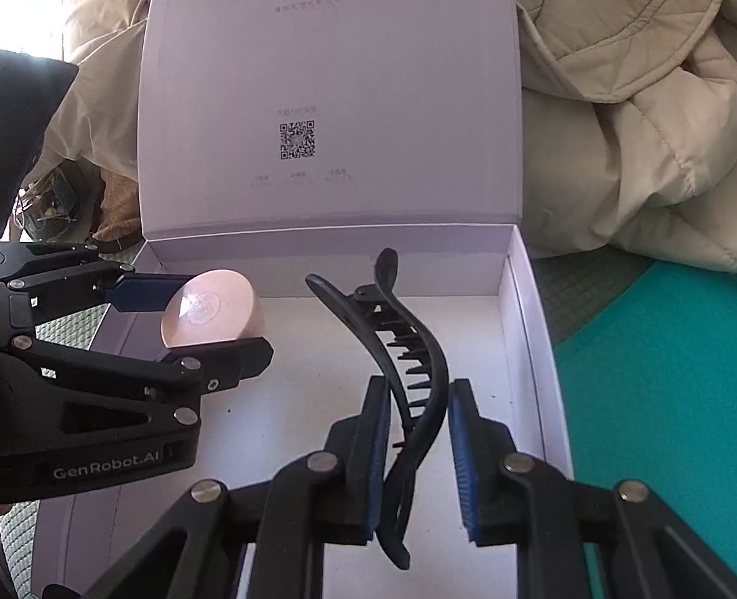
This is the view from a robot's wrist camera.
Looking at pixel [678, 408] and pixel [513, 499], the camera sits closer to pixel [513, 499].
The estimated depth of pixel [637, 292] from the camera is 206 mm.
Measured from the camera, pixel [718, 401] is 150 mm away.
